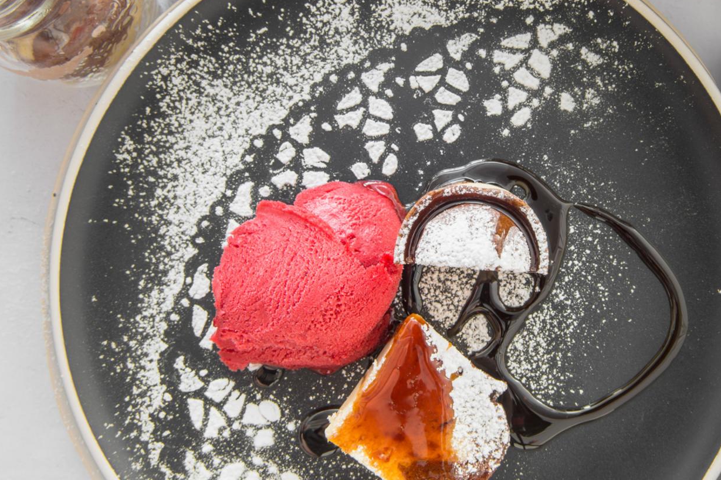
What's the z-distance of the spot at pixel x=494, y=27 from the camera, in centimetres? Roughly 29.8 cm.
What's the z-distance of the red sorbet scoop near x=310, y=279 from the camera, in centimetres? Roughly 27.6 cm.
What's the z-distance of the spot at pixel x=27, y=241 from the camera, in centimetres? Roughly 31.0 cm.
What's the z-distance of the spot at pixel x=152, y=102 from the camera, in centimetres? Roughly 29.0 cm.
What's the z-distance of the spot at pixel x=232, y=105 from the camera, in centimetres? Roughly 29.6 cm.
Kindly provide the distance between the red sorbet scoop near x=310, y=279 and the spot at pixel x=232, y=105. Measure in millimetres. approx 76 mm
